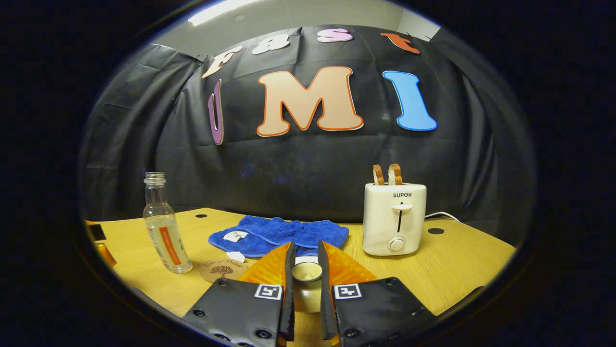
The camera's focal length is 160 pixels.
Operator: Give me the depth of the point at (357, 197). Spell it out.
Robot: four hundred eighty-nine millimetres
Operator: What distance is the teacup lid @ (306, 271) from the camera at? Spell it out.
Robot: ninety-three millimetres
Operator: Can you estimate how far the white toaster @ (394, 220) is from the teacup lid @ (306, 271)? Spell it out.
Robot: two hundred twenty millimetres
